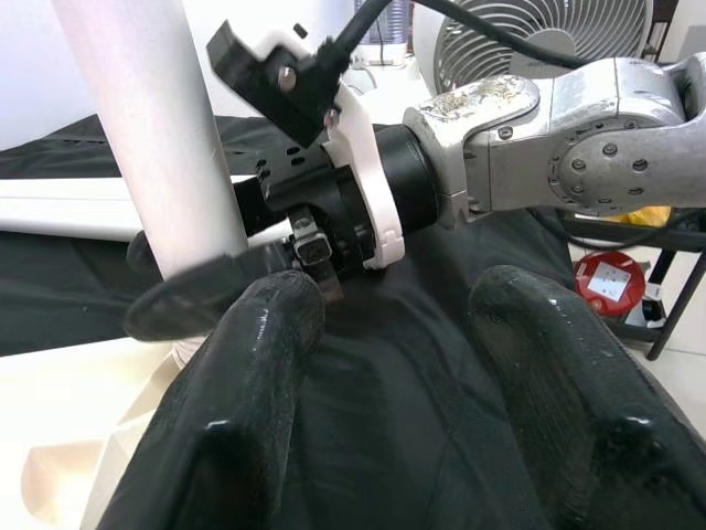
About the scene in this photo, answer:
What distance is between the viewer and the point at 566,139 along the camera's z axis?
179mm

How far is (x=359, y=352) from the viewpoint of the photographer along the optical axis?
240 millimetres

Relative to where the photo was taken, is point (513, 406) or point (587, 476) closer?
point (587, 476)

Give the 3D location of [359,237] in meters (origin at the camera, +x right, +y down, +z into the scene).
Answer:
(0.002, -0.010, 0.182)

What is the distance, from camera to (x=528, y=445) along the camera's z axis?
0.246 ft

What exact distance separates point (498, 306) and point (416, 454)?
0.425 feet

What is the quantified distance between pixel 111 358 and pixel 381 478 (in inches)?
5.14

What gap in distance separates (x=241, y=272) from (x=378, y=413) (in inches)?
3.87

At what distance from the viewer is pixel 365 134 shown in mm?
165

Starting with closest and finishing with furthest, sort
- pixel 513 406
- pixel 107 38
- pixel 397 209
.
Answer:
pixel 513 406 < pixel 107 38 < pixel 397 209

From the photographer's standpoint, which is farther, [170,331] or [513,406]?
[170,331]

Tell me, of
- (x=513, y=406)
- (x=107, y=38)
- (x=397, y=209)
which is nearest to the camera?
(x=513, y=406)

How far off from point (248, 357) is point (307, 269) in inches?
4.30

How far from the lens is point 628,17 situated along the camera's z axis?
45.7 centimetres

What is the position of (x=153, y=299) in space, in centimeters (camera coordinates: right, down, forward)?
(-7.4, 1.4, 16.4)

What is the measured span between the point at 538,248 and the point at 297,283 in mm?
253

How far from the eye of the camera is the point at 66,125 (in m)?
0.554

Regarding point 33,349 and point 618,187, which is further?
point 33,349

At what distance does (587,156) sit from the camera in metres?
0.180

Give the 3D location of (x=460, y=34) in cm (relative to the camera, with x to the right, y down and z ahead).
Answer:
(12.6, -27.0, 52.8)

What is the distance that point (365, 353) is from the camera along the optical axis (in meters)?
0.239

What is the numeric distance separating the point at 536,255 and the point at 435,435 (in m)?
0.154

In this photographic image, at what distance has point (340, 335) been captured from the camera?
0.250 meters
